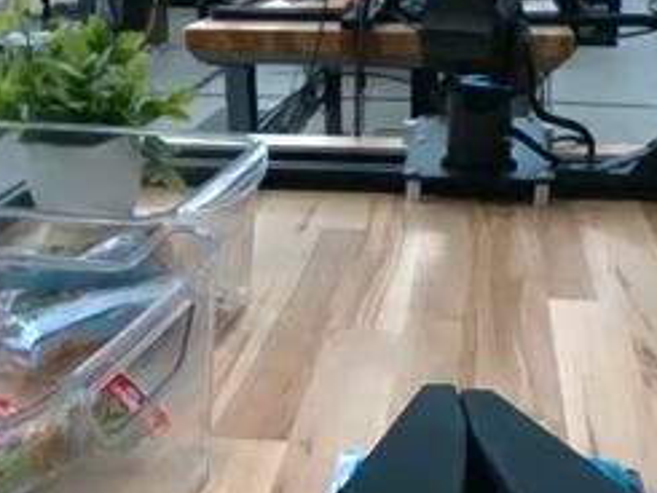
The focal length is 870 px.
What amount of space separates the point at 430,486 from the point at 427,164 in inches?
27.22

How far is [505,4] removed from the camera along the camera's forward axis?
68.0 centimetres

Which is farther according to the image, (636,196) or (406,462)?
(636,196)

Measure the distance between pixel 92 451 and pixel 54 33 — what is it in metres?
0.386

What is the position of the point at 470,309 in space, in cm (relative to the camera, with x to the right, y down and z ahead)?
(8.9, 4.0, 53.7)

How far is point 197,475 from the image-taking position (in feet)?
1.274

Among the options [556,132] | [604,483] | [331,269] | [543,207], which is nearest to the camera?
[604,483]

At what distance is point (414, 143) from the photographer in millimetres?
809

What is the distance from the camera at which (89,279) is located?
519 millimetres

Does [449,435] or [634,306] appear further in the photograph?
[634,306]

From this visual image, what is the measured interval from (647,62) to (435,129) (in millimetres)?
2808

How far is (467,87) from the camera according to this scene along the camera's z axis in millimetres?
717

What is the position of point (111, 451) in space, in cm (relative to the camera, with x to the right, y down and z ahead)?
(-8.7, 8.3, 35.6)

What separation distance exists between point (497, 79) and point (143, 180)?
29.8 centimetres

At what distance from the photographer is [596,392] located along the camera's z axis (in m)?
0.441

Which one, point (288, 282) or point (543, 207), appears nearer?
point (288, 282)

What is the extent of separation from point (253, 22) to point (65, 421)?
5.359ft

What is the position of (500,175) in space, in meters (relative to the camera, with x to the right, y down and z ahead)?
(0.145, -0.059, 0.723)

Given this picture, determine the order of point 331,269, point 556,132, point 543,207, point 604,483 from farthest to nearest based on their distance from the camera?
point 556,132 > point 543,207 > point 331,269 > point 604,483

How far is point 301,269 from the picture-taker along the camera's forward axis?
23.84 inches

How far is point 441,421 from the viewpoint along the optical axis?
90mm

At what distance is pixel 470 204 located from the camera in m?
0.724

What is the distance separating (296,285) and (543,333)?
0.168 m
